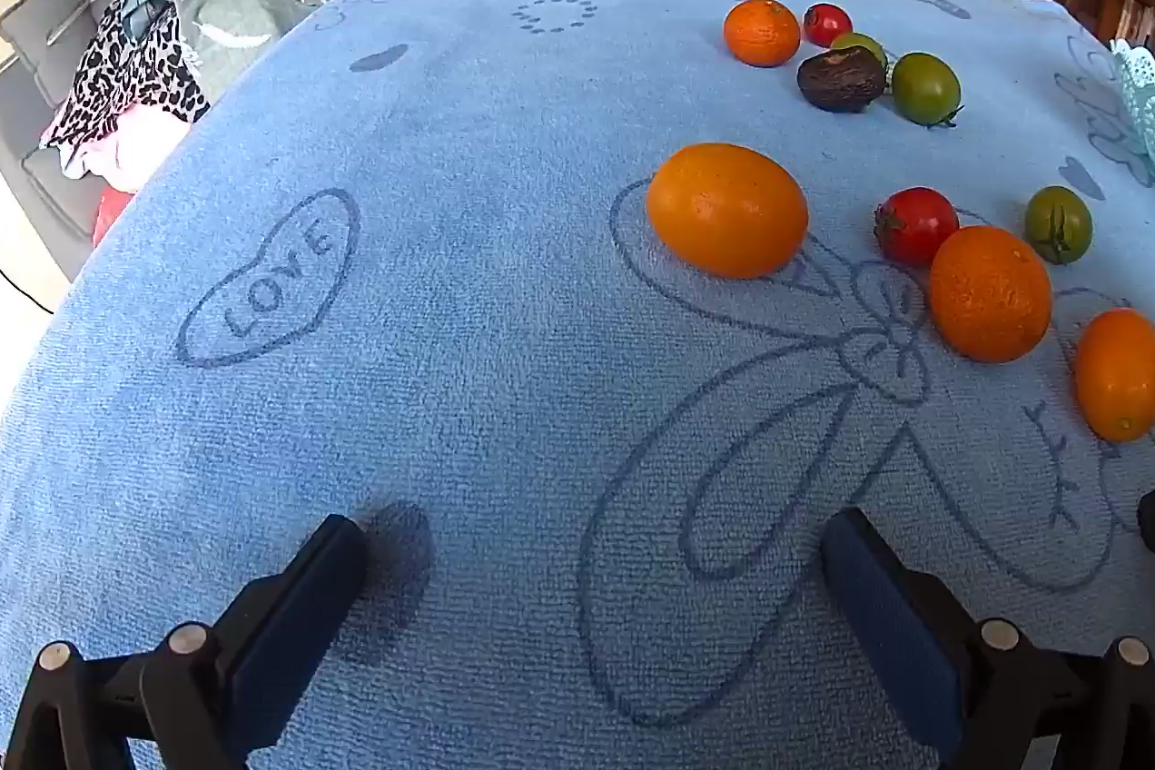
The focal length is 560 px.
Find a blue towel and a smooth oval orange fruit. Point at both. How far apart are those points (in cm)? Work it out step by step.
Blue towel: pixel (394, 294), depth: about 15.3 cm
Smooth oval orange fruit: pixel (722, 208), depth: about 13.5 cm
Gap across the image: about 9.1 cm
Depth gap = 15.3 - 13.5 = 1.8 cm
Distance = sqrt(gap across the image^2 + depth gap^2) = sqrt(9.1^2 + 1.8^2) = 9.3 cm
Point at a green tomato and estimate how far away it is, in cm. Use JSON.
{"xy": [1060, 224], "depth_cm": 14.5}
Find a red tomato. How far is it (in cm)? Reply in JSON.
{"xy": [913, 220], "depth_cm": 14.5}
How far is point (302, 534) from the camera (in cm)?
10.9
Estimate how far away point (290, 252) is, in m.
0.17
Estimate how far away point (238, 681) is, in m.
0.06
